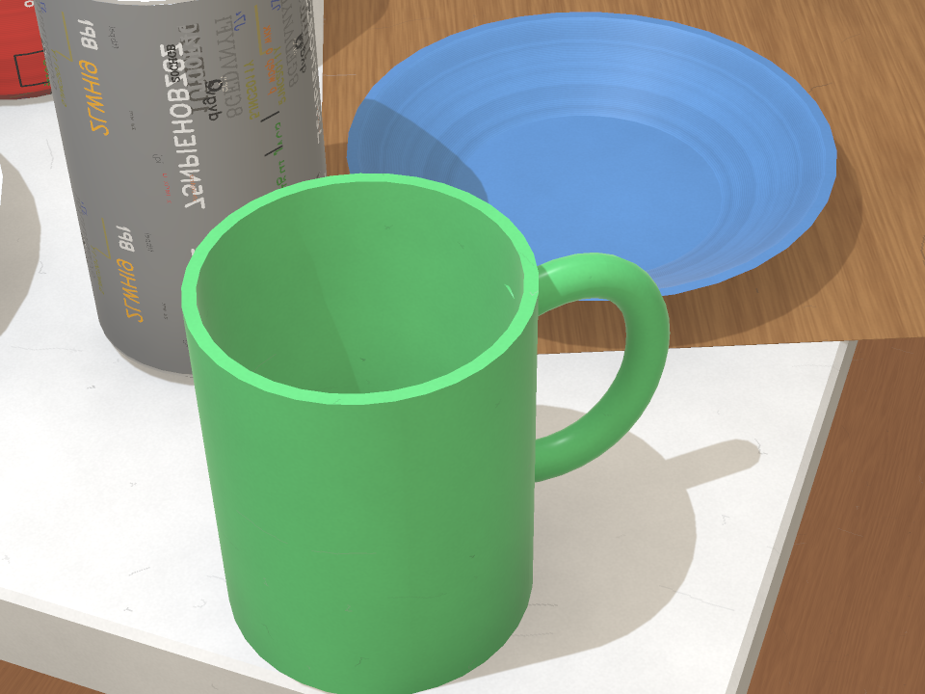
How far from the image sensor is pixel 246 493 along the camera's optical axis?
0.360 metres

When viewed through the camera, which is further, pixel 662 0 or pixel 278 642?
pixel 662 0

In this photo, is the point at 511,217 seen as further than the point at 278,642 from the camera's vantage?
Yes

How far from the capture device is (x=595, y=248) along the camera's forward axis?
0.501 m

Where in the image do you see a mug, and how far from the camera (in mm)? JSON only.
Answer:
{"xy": [402, 479], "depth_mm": 345}

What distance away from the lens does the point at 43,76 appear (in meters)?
0.558

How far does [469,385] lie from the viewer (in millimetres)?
337

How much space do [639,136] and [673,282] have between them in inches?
3.48

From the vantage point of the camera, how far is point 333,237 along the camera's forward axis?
0.391 meters

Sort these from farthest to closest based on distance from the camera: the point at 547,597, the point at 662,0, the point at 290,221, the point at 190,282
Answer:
the point at 662,0
the point at 547,597
the point at 290,221
the point at 190,282

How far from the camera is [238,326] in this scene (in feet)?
1.270

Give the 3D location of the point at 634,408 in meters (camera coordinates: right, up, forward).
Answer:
(0.040, -0.014, 0.409)

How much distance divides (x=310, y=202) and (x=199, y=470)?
94 mm

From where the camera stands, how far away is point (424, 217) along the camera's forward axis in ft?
1.263

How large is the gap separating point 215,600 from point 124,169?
0.105m

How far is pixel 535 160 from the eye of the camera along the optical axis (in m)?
0.532

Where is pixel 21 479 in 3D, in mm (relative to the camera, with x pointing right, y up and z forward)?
(-111, -33, 443)

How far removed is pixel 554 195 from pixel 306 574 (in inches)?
7.41
